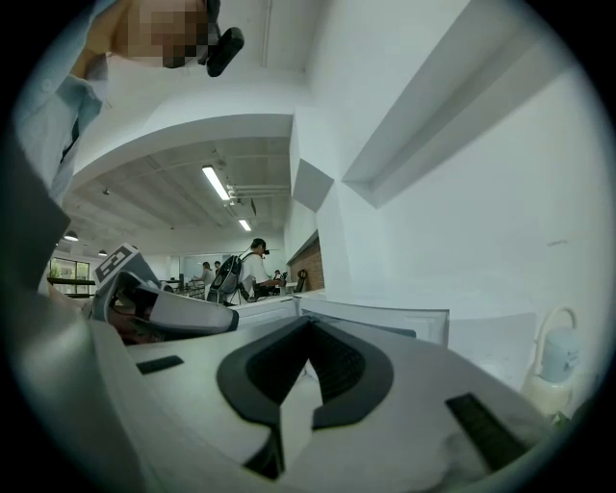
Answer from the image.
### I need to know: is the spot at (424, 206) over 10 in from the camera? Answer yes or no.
yes

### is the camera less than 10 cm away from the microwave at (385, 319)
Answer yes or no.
no

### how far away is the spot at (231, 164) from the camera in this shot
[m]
2.329 m

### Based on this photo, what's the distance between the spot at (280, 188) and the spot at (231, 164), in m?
1.055 m

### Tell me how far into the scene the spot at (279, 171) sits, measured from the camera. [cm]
266.9 cm

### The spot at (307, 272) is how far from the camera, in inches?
90.0 in

